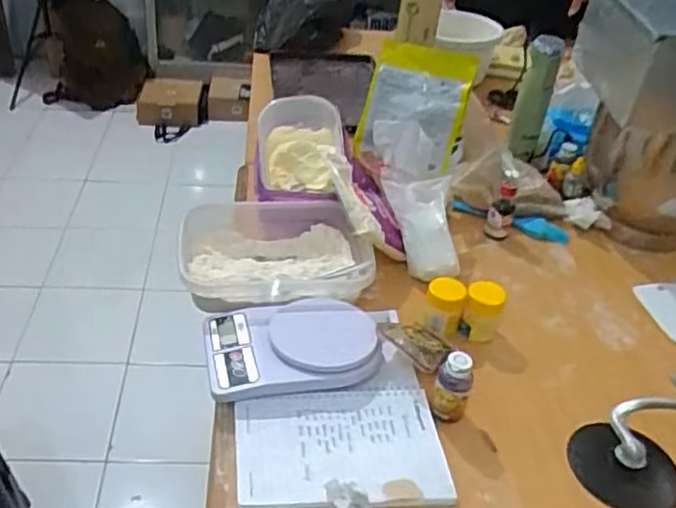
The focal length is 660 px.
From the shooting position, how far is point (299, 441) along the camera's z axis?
26.74 inches

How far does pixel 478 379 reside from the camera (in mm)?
788

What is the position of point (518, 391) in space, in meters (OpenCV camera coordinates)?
(0.204, 0.157, 0.775)

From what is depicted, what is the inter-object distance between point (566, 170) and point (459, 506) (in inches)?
24.93

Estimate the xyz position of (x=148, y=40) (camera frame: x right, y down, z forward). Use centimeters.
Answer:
(-78.1, -88.3, 264.1)

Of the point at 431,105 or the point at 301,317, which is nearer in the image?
the point at 301,317

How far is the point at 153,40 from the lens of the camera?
8.656 feet

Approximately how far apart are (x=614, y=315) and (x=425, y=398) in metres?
0.324

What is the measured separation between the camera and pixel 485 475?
2.234 ft

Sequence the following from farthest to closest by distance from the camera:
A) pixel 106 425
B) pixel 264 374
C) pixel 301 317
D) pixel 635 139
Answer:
pixel 106 425 > pixel 635 139 > pixel 301 317 > pixel 264 374

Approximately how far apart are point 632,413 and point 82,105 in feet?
8.145

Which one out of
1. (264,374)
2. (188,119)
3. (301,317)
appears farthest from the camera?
(188,119)

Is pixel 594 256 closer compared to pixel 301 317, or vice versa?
pixel 301 317

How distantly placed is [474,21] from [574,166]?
0.453m

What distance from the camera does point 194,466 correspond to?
4.812ft

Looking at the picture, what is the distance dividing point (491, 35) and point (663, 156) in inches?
20.66

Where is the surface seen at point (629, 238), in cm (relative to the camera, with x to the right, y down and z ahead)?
(43.4, -2.3, 103.1)

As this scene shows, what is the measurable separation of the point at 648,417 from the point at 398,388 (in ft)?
0.858

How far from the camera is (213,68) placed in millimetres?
2610

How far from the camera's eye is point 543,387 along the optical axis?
0.785 metres

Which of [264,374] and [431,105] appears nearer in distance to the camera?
[264,374]

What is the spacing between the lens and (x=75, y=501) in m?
1.385

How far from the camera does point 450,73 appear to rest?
3.431 ft
